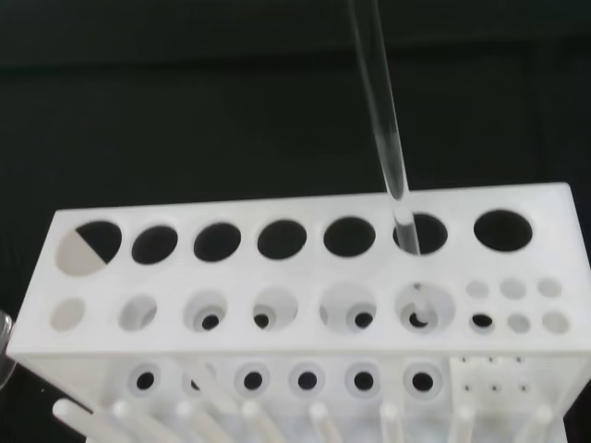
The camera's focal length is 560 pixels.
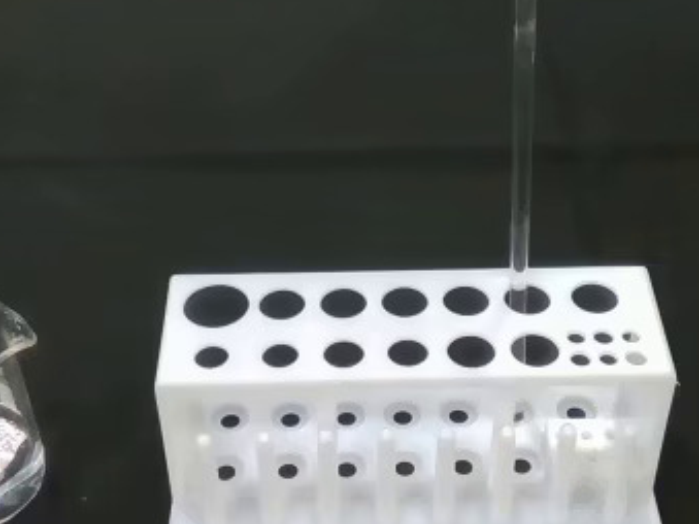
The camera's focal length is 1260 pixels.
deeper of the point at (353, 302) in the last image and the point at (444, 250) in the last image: the point at (444, 250) in the last image
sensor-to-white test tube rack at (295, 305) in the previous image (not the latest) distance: 22.0 cm
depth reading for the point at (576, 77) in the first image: 37.1 cm
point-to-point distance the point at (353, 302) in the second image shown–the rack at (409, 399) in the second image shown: 5.5 cm
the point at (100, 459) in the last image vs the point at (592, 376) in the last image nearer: the point at (592, 376) in the last image
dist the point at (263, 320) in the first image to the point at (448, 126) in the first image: 20.8 cm
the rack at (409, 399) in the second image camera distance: 56.1 cm
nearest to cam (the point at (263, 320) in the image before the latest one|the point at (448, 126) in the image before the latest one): the point at (263, 320) in the image before the latest one
